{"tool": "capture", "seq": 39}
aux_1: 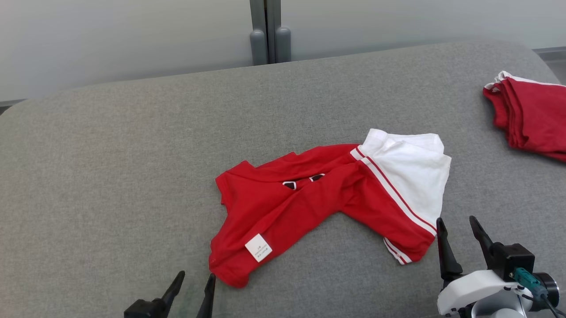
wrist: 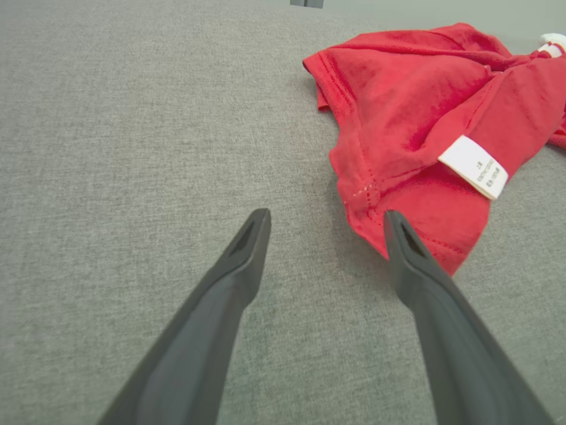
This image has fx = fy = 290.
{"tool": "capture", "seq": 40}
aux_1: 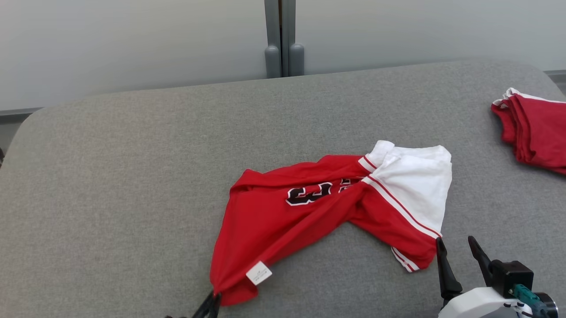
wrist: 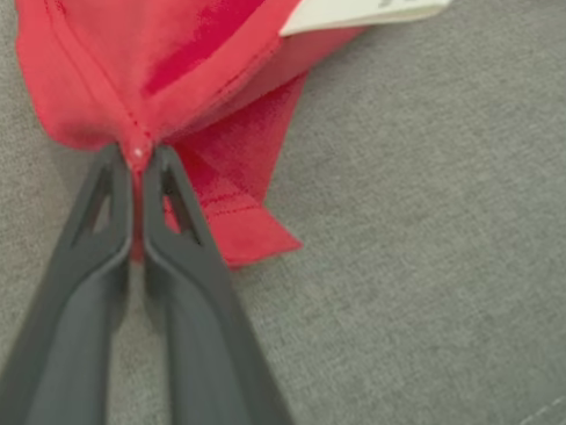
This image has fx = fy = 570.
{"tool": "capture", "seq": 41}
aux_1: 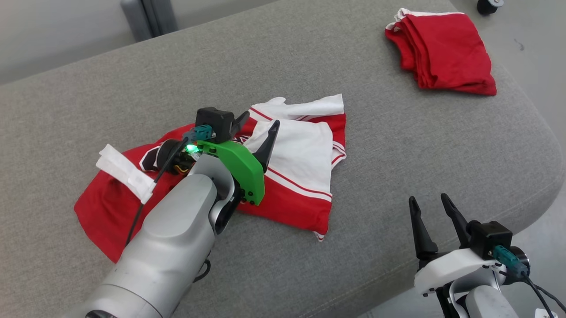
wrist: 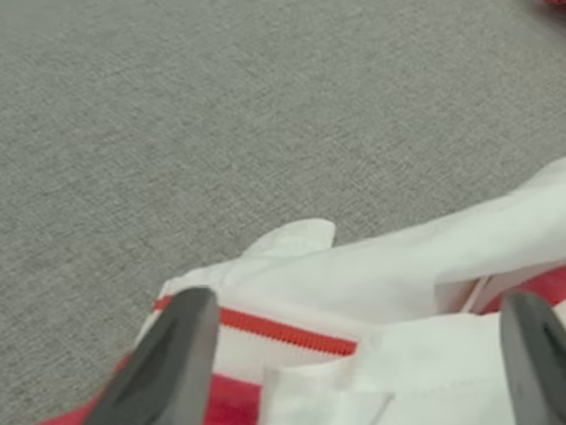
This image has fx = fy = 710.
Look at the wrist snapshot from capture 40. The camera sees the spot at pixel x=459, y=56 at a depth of 24.2 cm.
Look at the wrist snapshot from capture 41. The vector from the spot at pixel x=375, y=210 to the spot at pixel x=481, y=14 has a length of 17.2 cm.
